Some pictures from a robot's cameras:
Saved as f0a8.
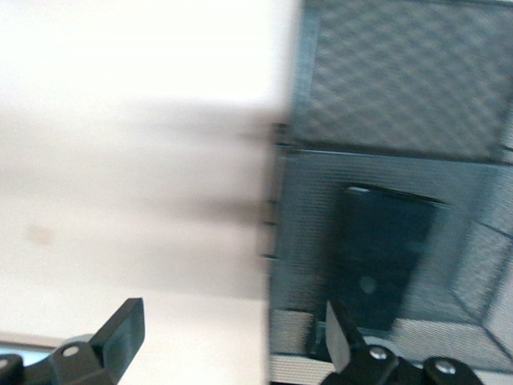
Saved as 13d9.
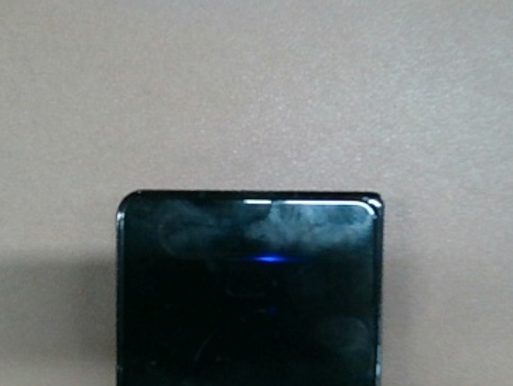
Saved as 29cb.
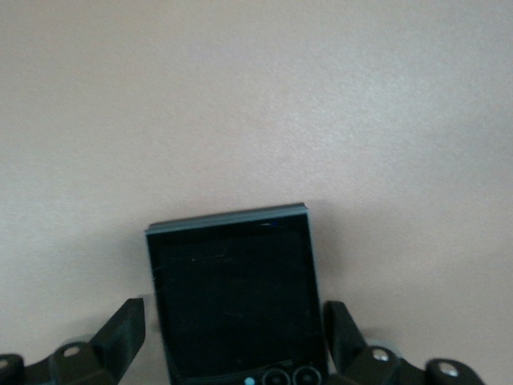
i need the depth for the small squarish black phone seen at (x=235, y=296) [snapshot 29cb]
13.5cm
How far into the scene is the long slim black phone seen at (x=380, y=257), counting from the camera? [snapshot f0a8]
26.6cm
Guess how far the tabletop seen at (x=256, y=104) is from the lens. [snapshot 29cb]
14.6cm
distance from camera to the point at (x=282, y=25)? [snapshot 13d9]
15.7cm
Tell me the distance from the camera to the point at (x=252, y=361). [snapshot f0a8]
44.3cm
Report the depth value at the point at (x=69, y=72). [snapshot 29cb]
15.3cm
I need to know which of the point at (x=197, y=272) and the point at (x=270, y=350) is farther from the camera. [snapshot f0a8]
the point at (x=197, y=272)
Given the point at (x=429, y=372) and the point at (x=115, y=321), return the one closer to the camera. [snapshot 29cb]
the point at (x=429, y=372)
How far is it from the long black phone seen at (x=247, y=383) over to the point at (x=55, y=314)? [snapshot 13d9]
6.1cm
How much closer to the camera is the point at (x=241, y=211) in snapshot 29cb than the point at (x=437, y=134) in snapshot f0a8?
19.6cm
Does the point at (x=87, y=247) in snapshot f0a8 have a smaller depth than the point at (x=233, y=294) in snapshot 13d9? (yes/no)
no
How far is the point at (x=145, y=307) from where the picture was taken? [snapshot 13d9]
13.7cm
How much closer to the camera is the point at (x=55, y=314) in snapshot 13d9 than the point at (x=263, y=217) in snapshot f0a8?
21.6cm
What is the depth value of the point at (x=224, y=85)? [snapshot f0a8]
32.6cm
